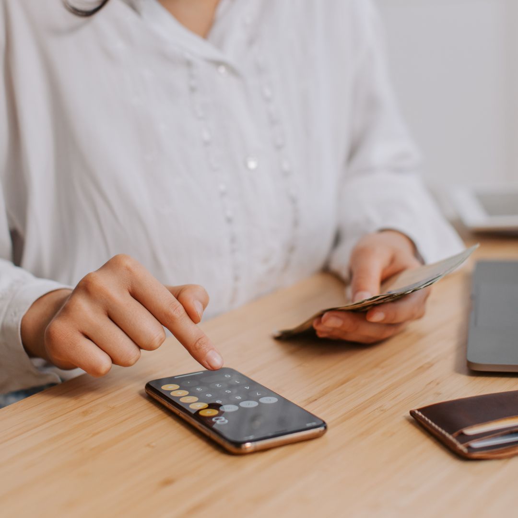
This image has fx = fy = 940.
- the folded money at pixel (393, 289) long side (mm): 181
- the smartphone at pixel (235, 410) maximum length (mm): 126
- the folded money at pixel (393, 289) vs the smartphone at pixel (235, 410) closest: smartphone
